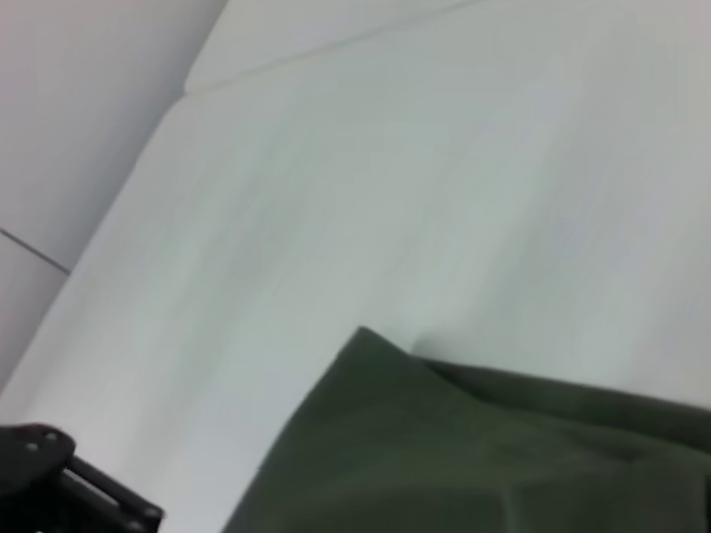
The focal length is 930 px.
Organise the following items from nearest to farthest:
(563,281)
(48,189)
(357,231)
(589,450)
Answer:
1. (589,450)
2. (563,281)
3. (357,231)
4. (48,189)

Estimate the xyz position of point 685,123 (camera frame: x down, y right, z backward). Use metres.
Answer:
(-0.062, 0.142, -0.412)

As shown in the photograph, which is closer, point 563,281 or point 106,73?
point 563,281

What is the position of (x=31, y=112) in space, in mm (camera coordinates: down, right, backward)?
(-153, -322, -943)

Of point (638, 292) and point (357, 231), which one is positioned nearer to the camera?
point (638, 292)

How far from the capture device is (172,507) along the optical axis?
0.544 metres

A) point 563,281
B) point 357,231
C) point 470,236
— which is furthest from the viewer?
point 357,231

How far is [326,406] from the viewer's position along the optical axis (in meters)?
0.445

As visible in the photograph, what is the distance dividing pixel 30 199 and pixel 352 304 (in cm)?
54.2

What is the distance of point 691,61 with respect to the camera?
43.1 centimetres

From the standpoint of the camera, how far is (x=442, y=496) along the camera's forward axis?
0.348 m

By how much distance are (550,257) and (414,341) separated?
8.1 cm

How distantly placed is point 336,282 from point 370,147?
0.350ft

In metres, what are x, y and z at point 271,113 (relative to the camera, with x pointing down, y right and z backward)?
(-0.123, -0.067, -0.760)

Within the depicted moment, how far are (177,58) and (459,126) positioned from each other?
56.5 cm

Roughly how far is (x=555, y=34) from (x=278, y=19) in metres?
0.402

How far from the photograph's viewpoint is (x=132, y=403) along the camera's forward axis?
2.162ft

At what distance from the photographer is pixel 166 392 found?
0.630m

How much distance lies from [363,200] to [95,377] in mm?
289

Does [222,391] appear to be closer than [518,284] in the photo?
No

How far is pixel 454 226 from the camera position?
493 mm

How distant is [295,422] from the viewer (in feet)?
1.488

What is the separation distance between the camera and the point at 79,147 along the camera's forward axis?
0.973 metres
